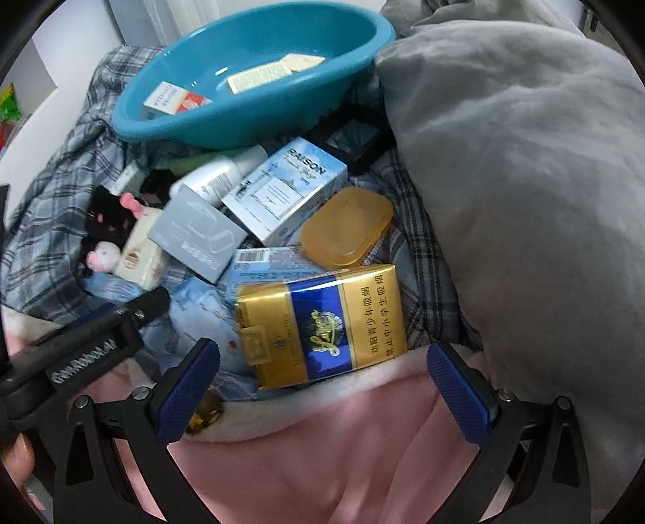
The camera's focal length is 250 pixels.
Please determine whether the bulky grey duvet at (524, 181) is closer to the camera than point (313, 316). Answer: Yes.
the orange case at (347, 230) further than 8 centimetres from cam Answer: Yes.
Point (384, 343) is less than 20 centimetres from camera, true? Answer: Yes.
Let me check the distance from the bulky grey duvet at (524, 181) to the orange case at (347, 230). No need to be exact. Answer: Estimated: 11 centimetres.
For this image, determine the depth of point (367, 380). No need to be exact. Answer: I'd estimate 13 centimetres.
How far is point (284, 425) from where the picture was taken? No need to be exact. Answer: It's 12 centimetres away.
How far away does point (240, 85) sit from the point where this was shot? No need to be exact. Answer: Around 17 centimetres.
